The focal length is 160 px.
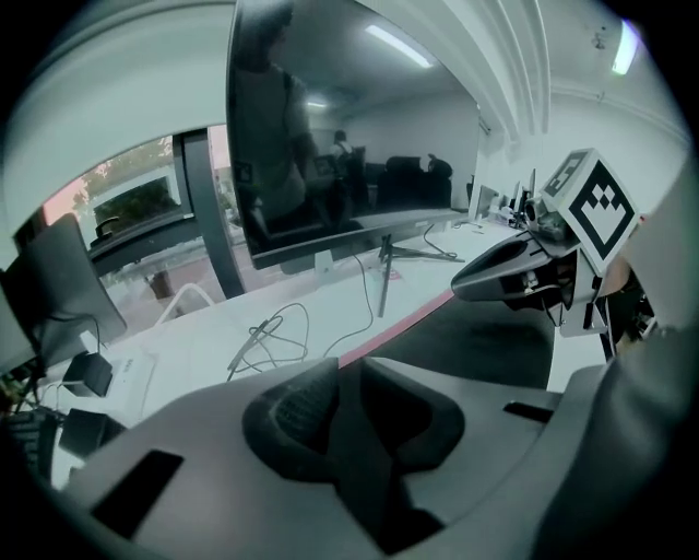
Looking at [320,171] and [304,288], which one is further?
[304,288]

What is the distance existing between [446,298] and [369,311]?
0.14m

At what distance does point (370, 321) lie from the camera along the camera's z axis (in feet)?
0.79

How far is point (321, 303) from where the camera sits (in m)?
0.28

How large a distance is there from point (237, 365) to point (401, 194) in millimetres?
342

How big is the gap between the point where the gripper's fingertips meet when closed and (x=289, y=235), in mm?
139

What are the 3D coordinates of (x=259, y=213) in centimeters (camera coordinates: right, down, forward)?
(-8.6, -6.3, 14.4)

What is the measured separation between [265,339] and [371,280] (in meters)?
0.22

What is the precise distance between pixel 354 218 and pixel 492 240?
75.8cm

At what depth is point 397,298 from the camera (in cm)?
28.6

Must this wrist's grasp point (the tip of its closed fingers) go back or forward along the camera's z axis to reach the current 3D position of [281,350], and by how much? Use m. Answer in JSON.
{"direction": "forward", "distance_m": 0.086}

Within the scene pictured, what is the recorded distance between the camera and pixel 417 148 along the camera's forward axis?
220mm

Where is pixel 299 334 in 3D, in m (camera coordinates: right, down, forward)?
(-0.068, 0.078, 0.222)

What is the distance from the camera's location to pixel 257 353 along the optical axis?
189 mm

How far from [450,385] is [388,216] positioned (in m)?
0.24

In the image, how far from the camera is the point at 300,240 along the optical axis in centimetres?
18.4

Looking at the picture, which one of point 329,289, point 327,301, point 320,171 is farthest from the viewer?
point 329,289

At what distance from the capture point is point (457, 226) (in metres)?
0.73

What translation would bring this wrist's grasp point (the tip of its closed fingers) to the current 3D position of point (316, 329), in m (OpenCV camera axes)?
(-0.053, 0.020, 0.120)

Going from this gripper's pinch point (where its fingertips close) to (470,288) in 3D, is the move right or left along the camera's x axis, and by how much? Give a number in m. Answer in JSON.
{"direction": "right", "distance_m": 0.119}

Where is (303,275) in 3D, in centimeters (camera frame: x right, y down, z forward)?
(-9.9, -0.8, 36.0)

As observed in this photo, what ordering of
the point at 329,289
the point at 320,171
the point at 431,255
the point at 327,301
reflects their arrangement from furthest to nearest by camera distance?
the point at 431,255, the point at 329,289, the point at 327,301, the point at 320,171

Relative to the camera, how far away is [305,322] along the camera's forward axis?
9.53 inches

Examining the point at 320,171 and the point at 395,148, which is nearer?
the point at 320,171

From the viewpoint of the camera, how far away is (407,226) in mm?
293

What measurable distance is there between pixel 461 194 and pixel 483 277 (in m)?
0.39

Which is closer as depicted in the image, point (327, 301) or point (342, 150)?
point (342, 150)
